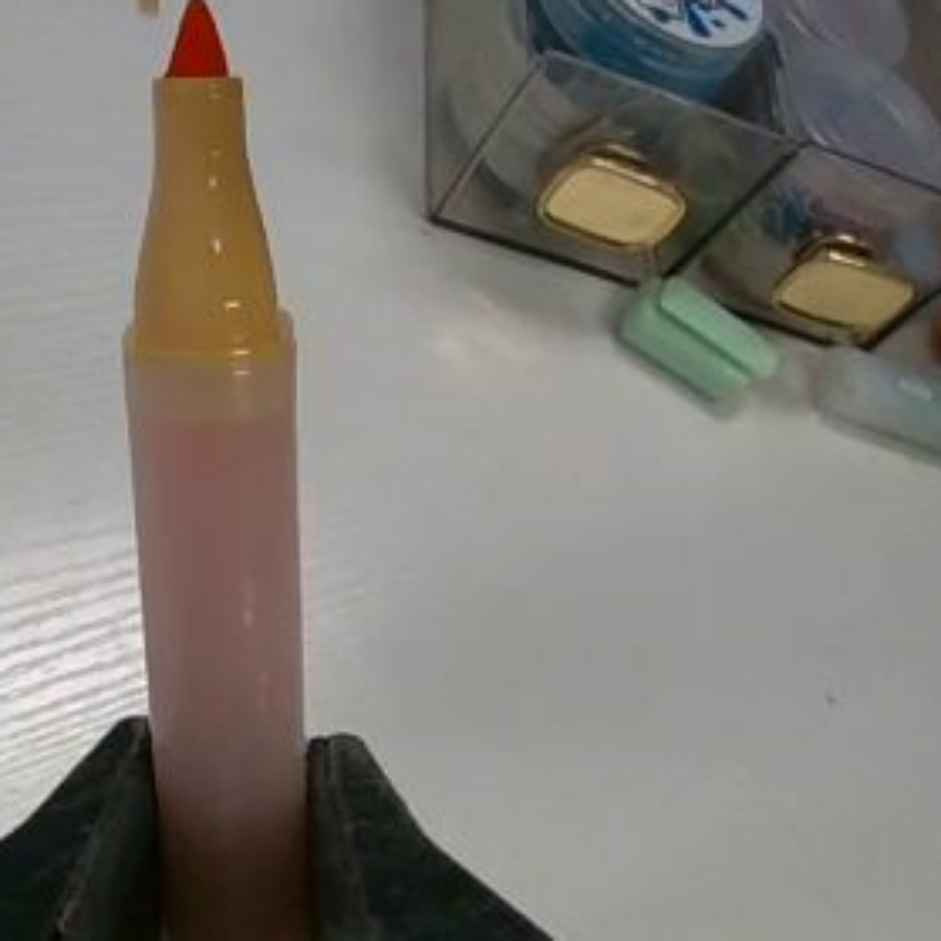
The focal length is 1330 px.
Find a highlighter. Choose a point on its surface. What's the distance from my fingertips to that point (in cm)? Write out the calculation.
Where the fingertips would meet: at (241, 755), depth ≈ 14.9 cm
Highlighter: at (210, 355), depth ≈ 10.4 cm
Ahead = object depth - fingertip depth = 10.4 - 14.9 = -4.5 cm
Right of the fingertips ≈ -0.1 cm
Down from the fingertips ≈ -3.6 cm
Straight-line distance = √(ahead² + right² + down²) = √((-4.5)² + (-0.1)² + (-3.6)²) = 5.8 cm
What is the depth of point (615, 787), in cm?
32.4
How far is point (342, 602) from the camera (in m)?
0.32
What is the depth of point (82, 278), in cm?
32.6
